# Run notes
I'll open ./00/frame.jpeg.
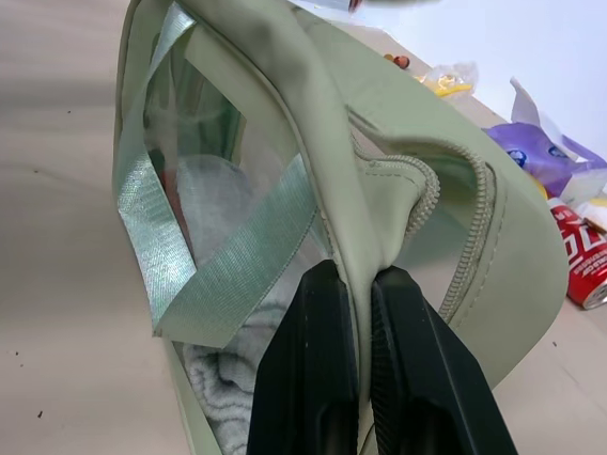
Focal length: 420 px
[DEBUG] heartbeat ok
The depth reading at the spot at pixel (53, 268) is 24.5 cm.
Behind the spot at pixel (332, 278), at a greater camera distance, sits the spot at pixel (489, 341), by 2.6 cm.
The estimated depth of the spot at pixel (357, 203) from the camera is 9.0 cm.
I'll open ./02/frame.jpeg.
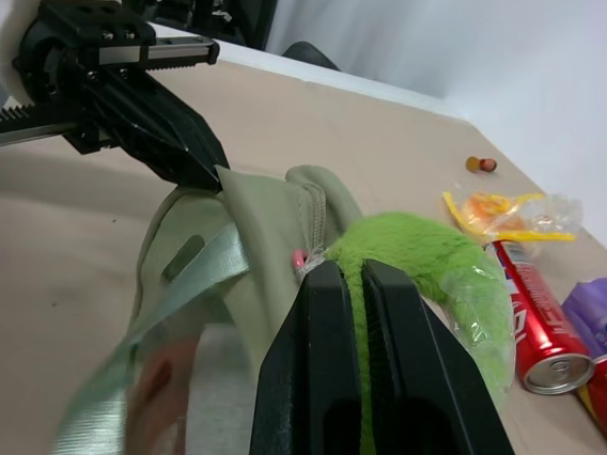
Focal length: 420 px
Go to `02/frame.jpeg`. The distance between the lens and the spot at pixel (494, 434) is 5.8 cm.
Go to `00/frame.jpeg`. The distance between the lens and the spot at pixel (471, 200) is 9.9 cm.
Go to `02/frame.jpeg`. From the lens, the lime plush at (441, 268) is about 11.3 cm away.
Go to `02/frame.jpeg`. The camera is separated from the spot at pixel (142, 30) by 18.9 cm.
